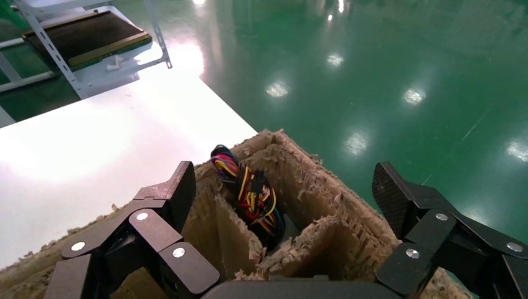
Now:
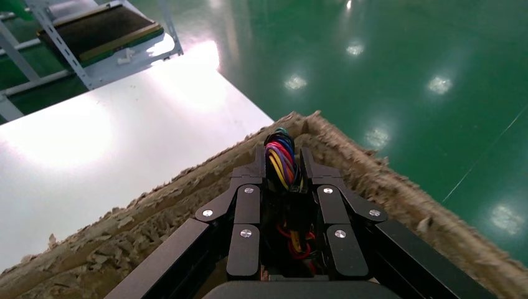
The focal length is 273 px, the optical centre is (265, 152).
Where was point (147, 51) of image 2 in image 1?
[136, 58]
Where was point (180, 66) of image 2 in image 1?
[168, 78]
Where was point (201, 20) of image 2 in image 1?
[187, 28]
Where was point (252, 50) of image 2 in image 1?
[237, 58]
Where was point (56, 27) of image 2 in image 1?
[45, 31]
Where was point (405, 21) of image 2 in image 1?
[379, 36]
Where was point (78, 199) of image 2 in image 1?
[79, 195]
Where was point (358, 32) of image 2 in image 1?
[337, 44]
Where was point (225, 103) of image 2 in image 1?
[211, 112]
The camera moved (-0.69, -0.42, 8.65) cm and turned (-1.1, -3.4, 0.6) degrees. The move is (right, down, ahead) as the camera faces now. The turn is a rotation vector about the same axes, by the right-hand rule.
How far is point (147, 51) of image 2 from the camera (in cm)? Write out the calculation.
In image 1: (136, 58)
Lens distortion: small
Without the rotation = (136, 58) rotated by (1.1, 3.4, -0.6) degrees = (154, 56)
Parallax in x = 154 - 147 = 7 px, too small to triangulate
Depth: about 139.4 cm
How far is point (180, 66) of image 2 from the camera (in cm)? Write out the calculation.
In image 1: (168, 78)
Lens distortion: small
Without the rotation = (168, 78) rotated by (1.1, 3.4, -0.6) degrees = (185, 75)
Parallax in y = 75 - 66 = 9 px, too small to triangulate
Depth: about 75.9 cm
